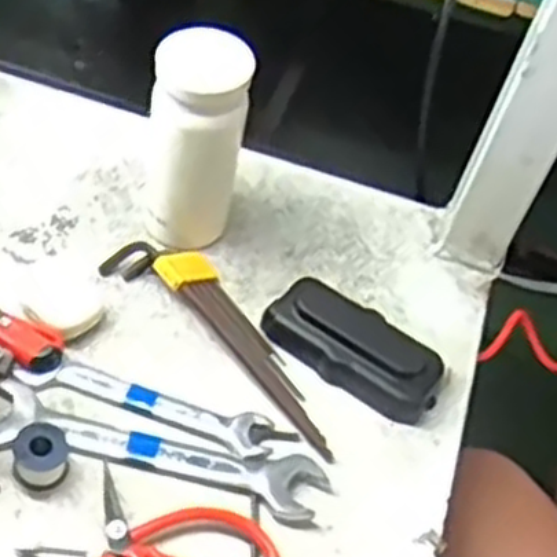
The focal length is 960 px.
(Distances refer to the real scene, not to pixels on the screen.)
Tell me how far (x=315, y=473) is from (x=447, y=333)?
0.439ft

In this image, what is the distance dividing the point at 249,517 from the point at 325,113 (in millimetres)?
1053

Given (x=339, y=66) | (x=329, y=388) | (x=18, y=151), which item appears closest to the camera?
(x=329, y=388)

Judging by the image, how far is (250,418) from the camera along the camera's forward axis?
1.818 ft

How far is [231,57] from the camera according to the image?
547 mm

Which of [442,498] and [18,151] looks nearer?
[442,498]

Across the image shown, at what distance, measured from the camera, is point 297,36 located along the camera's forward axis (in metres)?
1.386

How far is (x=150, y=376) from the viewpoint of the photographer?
1.846 feet

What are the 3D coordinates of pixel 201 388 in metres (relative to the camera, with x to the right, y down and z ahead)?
(-0.046, 0.065, 0.565)

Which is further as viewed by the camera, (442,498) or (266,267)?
(266,267)

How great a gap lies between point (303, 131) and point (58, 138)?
881 mm

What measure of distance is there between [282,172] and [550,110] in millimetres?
186

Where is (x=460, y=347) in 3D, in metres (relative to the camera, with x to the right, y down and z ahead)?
(0.109, 0.042, 0.608)

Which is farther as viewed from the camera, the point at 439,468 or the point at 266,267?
the point at 266,267

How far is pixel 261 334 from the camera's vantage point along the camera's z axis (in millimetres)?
595

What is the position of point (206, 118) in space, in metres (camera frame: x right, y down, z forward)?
(-0.041, -0.091, 0.553)

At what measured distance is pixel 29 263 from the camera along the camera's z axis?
0.599 metres

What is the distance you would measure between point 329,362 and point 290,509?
96mm

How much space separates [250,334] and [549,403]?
0.802 meters

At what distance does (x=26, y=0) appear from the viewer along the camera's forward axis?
1.808m

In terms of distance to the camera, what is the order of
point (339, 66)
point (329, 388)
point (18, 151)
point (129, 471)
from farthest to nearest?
point (339, 66), point (18, 151), point (329, 388), point (129, 471)

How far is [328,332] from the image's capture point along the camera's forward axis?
58.1 centimetres

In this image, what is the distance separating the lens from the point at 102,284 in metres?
0.597
